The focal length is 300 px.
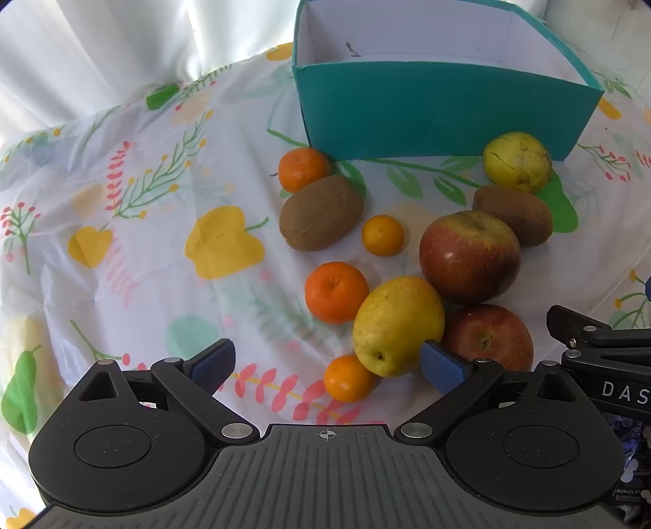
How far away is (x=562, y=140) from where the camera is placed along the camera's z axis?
0.22 m

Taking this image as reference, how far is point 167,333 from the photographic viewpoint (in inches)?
9.14

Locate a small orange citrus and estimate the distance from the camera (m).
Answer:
[350, 377], 0.178 m

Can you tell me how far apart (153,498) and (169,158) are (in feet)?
1.17

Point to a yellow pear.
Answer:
(396, 326)

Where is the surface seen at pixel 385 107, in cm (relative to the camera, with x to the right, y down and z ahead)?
(4.7, -12.6, 21.0)

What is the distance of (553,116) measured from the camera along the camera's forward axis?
19.3 centimetres

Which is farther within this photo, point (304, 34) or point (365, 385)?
point (304, 34)

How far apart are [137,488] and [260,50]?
1.674ft

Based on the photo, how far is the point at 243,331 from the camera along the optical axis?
0.22 m

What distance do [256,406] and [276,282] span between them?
0.10 meters

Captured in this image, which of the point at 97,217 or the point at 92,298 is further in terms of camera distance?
the point at 97,217

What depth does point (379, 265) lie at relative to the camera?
230mm

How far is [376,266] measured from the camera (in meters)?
0.23

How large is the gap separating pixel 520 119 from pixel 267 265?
0.26 meters

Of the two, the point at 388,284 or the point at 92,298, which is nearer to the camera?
the point at 388,284

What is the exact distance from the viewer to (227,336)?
0.22m

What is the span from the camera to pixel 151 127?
34.4 centimetres

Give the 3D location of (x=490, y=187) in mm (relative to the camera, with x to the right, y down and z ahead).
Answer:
(132, -65, 213)
